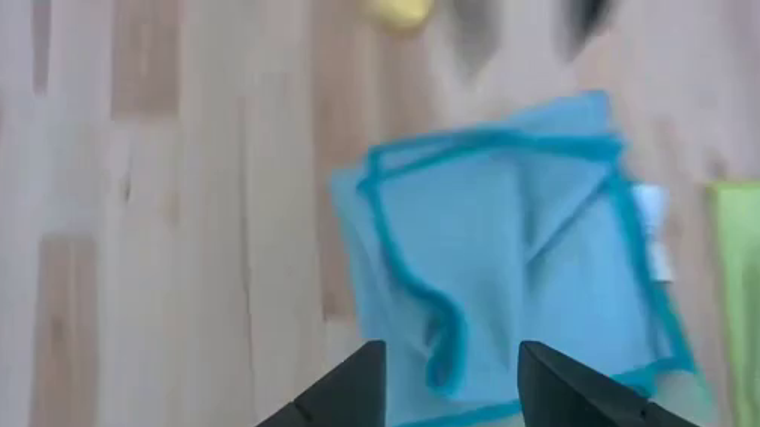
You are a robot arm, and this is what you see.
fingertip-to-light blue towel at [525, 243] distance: 0.199 meters
